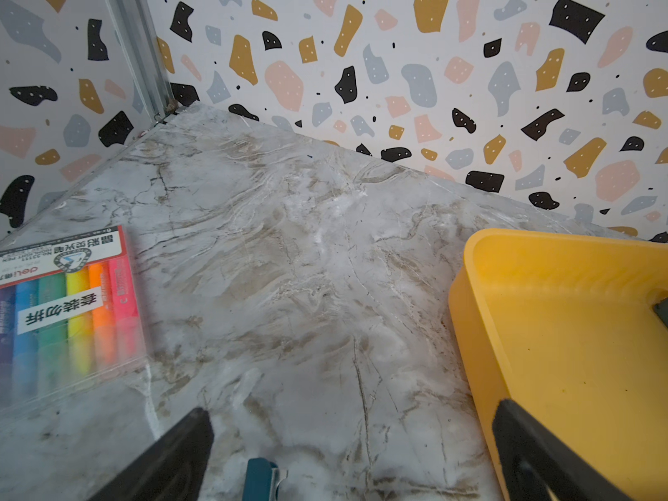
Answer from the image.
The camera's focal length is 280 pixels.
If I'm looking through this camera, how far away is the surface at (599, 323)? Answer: about 28.3 centimeters
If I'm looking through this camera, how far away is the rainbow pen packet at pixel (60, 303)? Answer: about 22.1 centimeters
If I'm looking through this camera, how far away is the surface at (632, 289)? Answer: about 30.3 centimeters
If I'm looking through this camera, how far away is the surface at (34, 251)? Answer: about 24.3 centimeters
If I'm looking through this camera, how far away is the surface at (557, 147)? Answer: about 37.1 centimeters
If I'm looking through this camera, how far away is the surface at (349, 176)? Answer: about 39.0 centimeters
